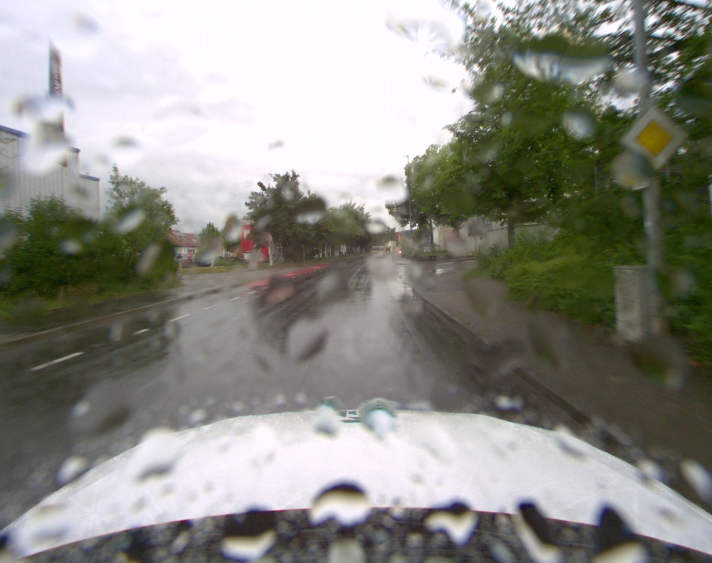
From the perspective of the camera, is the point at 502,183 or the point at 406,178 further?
the point at 406,178

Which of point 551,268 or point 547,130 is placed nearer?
point 547,130

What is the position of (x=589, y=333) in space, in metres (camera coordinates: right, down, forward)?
(3.52, 0.76, 6.56)

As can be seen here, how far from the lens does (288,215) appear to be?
4092cm

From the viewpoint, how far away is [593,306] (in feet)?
22.4

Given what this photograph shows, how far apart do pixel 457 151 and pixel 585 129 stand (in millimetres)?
9838

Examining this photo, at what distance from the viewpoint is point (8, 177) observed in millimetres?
14177

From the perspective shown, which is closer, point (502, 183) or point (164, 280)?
point (502, 183)

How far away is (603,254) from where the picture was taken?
7.57 metres

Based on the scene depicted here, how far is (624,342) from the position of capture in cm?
586

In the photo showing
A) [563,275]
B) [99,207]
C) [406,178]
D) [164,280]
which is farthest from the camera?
[406,178]

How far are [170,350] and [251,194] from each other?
29.9m

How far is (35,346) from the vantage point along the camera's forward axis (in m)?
7.52

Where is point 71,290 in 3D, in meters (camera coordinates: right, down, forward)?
(-8.57, 0.25, 12.78)

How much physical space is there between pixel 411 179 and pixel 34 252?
3525 cm

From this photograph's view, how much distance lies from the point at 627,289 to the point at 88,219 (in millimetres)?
14116

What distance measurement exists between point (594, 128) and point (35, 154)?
17.9 m

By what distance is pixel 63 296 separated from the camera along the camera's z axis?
12439 millimetres

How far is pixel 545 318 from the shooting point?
7.94m

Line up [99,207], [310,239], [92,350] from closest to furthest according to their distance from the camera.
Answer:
[92,350] < [99,207] < [310,239]

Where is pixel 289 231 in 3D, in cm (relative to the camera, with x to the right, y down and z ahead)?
(-635, -474, 4015)

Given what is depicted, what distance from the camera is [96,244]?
12.2m

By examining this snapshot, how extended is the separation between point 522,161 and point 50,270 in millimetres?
14798
